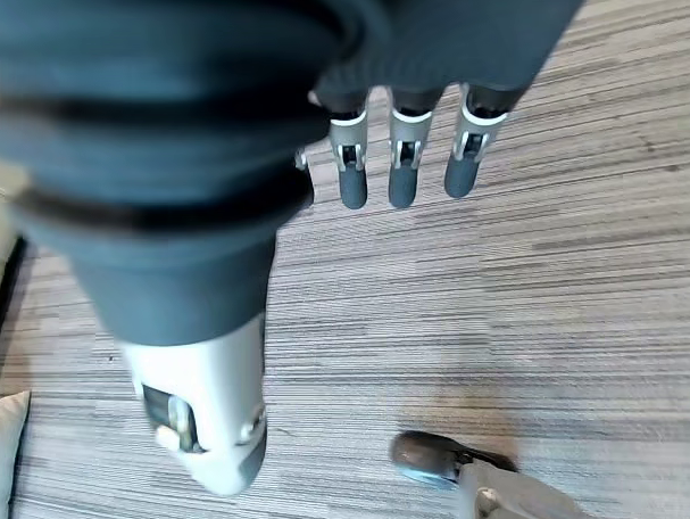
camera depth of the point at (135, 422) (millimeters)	755
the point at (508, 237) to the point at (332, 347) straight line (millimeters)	370
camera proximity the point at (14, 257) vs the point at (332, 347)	point at (332, 347)
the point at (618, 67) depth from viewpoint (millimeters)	672
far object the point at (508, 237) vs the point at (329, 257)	point at (329, 257)
